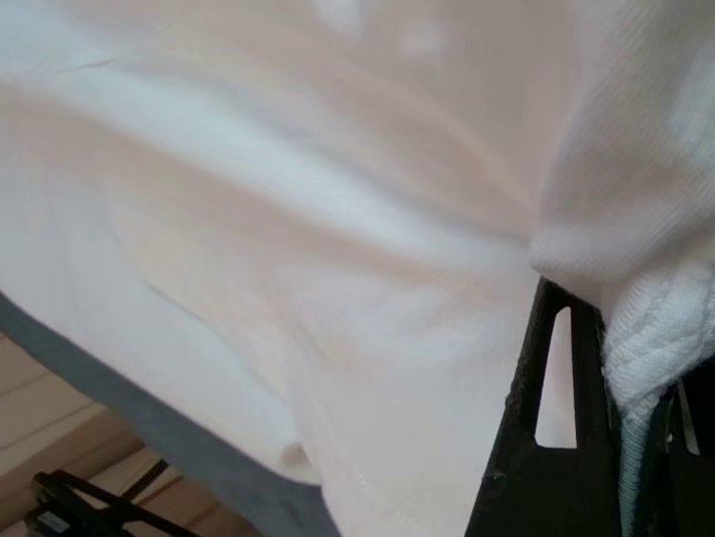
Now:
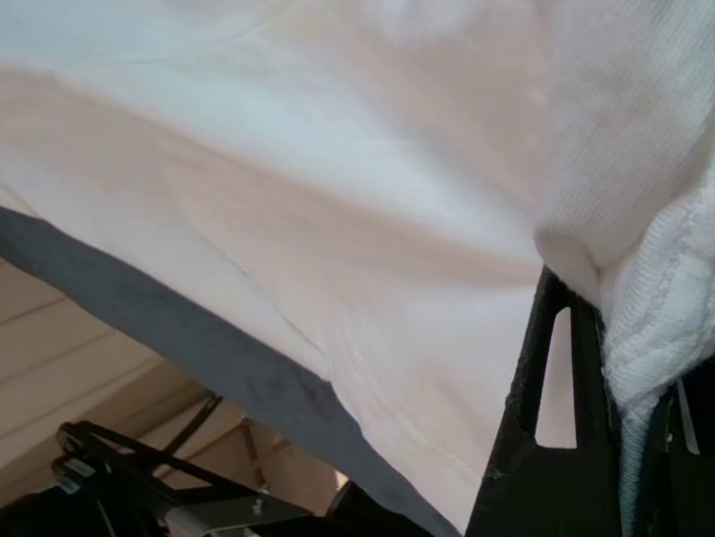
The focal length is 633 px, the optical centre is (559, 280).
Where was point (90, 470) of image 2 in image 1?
[64, 525]
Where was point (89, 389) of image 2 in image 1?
[71, 409]
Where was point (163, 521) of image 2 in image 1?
out of view
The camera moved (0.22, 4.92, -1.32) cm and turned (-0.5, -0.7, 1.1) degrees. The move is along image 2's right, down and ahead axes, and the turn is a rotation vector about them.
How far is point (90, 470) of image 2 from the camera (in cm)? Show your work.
Match in image 1: (64, 525)
Lens distortion: small
Corrected for the turn = (64, 525) rotated by (0.5, 0.7, -1.1) degrees = (83, 526)
Parallax in y = 526 - 470 = 56 px
Pixels from centre = 526 - 280 = 246 px
Depth = (focal length · move down - pixels from centre · move ahead) / parallax = (633 · 4.92 - 246 · (-1.32)) / 56 = (3114.36 - (-324.72)) / 56 = 3439.08 / 56 = 61.4 cm
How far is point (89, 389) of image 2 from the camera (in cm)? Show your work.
Match in image 1: (71, 409)
Lens distortion: small
Corrected for the turn = (71, 409) rotated by (0.5, 0.7, -1.1) degrees = (87, 411)
Parallax in y = 411 - 389 = 22 px
Pixels from centre = 411 - 280 = 131 px
Depth = (focal length · move down - pixels from centre · move ahead) / parallax = (633 · 4.92 - 131 · (-1.32)) / 22 = (3114.36 - (-172.92)) / 22 = 3287.28 / 22 = 149.4 cm
